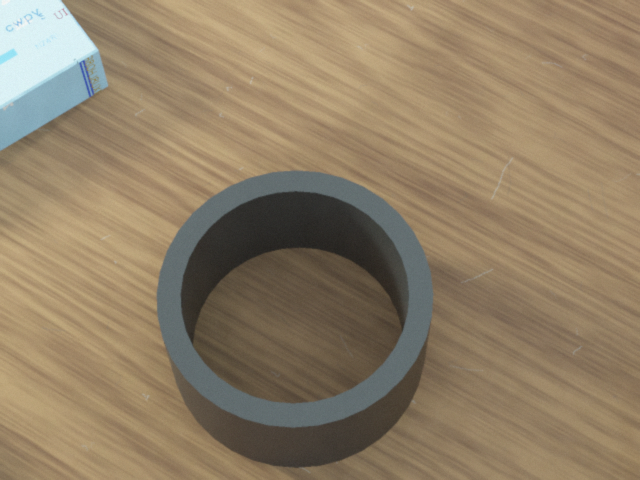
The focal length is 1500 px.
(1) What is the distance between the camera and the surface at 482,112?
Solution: 580 mm.
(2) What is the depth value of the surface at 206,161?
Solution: Roughly 573 mm.
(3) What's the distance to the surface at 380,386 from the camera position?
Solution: The surface at 380,386 sits about 485 mm away.
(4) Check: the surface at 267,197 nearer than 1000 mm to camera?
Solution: Yes.
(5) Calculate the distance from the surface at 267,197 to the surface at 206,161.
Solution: Around 65 mm.
